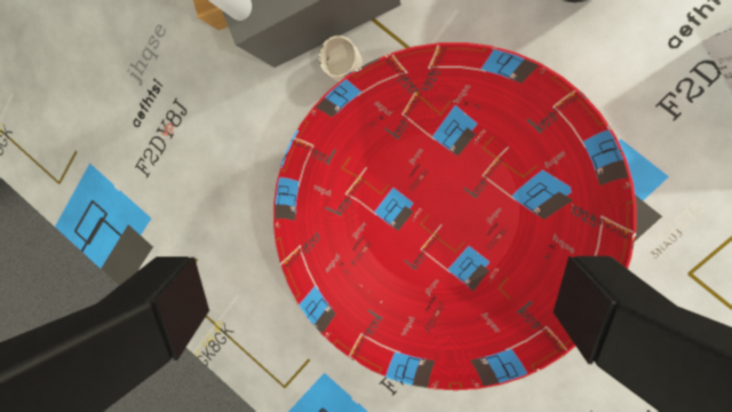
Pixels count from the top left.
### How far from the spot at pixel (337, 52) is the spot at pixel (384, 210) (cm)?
Around 14.9 cm

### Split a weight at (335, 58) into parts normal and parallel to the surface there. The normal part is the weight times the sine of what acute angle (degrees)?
Around 89 degrees

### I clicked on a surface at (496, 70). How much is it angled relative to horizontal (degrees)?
Around 64 degrees

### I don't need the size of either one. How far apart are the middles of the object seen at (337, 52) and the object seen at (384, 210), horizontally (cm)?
Around 15.9 cm

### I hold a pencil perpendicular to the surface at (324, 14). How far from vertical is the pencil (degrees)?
Around 90 degrees

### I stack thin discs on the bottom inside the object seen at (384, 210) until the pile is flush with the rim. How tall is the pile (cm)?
Around 7.2 cm

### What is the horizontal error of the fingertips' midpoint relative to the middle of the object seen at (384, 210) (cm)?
Around 2.4 cm

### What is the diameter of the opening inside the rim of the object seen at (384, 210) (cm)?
Around 24.4 cm

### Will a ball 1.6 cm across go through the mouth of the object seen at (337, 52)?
Yes

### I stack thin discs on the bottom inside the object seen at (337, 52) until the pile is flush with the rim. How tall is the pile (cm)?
Around 1.8 cm

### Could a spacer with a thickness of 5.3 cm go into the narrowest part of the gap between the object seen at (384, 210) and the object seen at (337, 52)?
No

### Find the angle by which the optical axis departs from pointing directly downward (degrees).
Around 14 degrees

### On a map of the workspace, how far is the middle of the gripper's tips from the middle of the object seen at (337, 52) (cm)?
Around 13.5 cm

